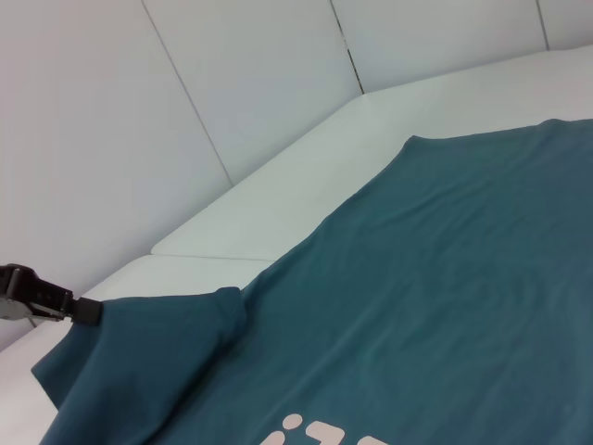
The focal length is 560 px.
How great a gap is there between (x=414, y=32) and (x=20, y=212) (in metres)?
0.73

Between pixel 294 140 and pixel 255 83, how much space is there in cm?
13.5

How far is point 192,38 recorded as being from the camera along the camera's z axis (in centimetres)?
92.8

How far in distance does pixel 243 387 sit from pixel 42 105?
0.55m

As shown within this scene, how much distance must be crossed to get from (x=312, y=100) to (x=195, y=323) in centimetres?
73.1

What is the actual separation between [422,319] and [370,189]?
291 mm

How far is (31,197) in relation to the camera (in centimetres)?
77.7

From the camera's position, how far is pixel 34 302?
40.7cm

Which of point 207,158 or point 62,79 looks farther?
point 207,158

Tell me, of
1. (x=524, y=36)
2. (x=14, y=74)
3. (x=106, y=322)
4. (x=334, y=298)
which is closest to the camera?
(x=106, y=322)

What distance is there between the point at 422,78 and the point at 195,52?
0.43 meters

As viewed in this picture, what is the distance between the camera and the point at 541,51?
91.2 cm

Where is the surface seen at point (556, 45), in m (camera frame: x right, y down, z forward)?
(0.398, -0.280, 0.888)

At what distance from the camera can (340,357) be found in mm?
418

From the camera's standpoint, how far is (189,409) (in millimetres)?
434

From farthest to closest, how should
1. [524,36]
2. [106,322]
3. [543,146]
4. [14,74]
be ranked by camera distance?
[524,36], [14,74], [543,146], [106,322]

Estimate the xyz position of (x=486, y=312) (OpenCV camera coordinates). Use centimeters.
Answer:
(13.0, 6.2, 39.6)

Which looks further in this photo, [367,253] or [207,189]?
[207,189]

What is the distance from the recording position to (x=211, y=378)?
461mm

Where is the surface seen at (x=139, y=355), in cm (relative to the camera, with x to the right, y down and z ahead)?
(-12.5, 10.0, 43.5)

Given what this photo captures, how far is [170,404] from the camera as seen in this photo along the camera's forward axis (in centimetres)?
43.8

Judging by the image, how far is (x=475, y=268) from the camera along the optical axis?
1.473 ft

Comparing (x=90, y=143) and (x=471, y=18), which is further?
(x=471, y=18)
